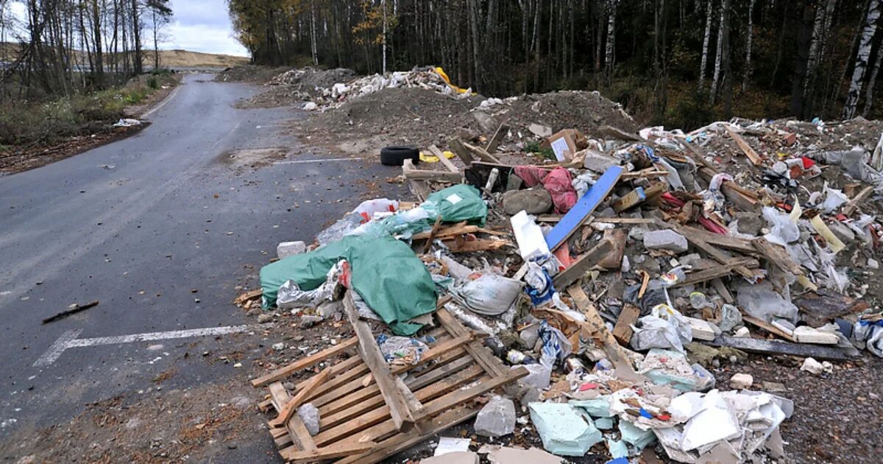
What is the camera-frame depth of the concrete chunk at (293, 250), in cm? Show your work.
Opposite edges: (276, 252), (306, 244)
Physical size parallel to the image plane ~ 36.8 cm
Size in the image = sqrt((306 - 276)**2 + (252 - 244)**2) = 31 px
Focal length ~ 510 px
Distance = focal length * physical size / size in the image = 510 * 36.8 / 31 = 605.4 cm
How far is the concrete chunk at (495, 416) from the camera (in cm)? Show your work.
Opposite edges: (475, 419), (516, 419)
Physical size parallel to the image plane ~ 27.8 cm
Size in the image = 516 - 475 = 41 px
Distance = focal length * physical size / size in the image = 510 * 27.8 / 41 = 345.8 cm
